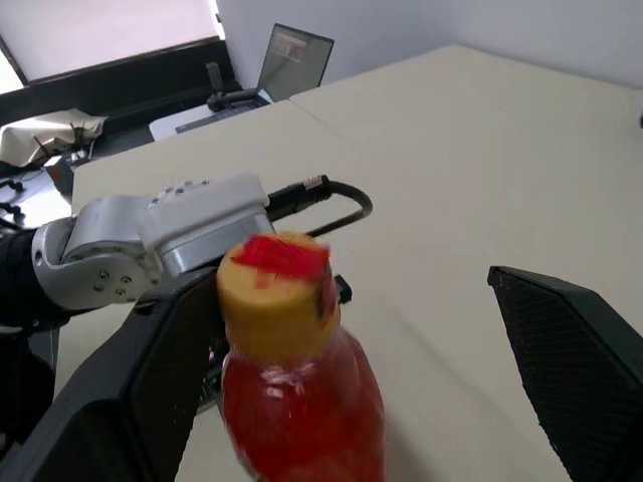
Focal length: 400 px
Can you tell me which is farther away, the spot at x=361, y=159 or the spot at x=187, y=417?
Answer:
the spot at x=361, y=159
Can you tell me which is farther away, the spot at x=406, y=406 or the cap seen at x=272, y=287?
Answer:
the spot at x=406, y=406
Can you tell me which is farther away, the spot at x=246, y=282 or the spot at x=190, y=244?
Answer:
the spot at x=190, y=244
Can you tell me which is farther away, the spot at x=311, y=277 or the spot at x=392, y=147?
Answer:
the spot at x=392, y=147
